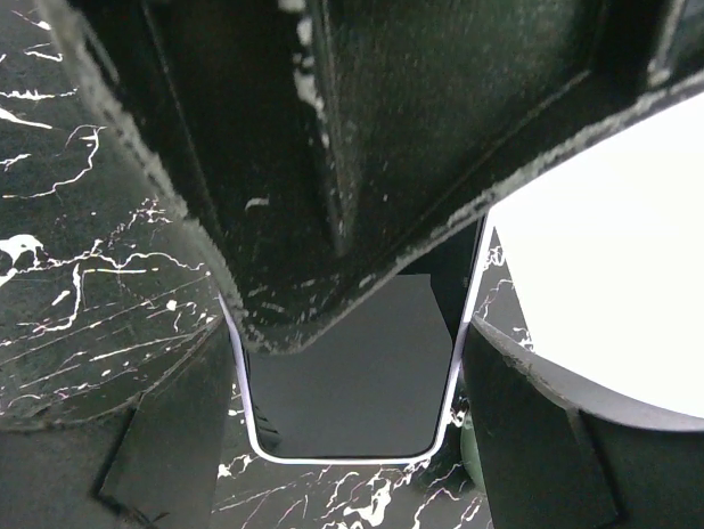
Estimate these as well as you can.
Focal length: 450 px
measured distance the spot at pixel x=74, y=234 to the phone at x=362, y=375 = 216 millimetres
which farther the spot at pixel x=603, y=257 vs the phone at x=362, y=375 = the spot at pixel x=603, y=257
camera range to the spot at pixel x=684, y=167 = 456 millimetres
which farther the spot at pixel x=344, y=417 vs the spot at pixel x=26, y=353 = the spot at pixel x=26, y=353
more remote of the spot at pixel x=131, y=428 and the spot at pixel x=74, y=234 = the spot at pixel x=74, y=234
